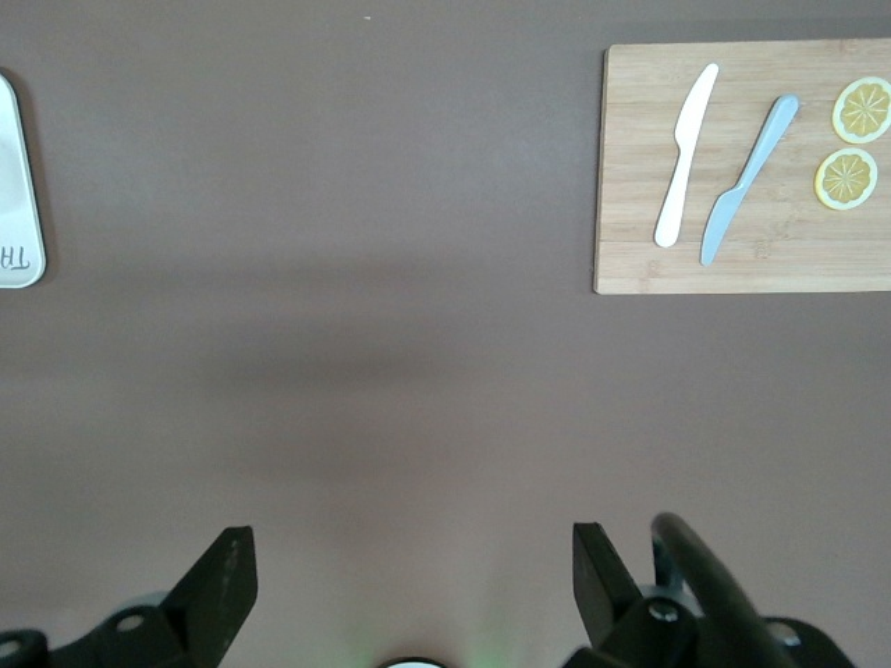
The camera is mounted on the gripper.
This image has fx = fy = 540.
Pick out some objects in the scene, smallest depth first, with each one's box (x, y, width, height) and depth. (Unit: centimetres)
- light blue knife: [700, 95, 99, 171]; 51.2 cm
- lemon slice: [833, 77, 58, 68]; 51.4 cm
- white knife: [654, 63, 64, 185]; 51.6 cm
- lemon slice: [814, 148, 64, 62]; 52.8 cm
- wooden cutting board: [594, 39, 297, 255]; 54.3 cm
- white tray: [0, 75, 46, 213]; 56.9 cm

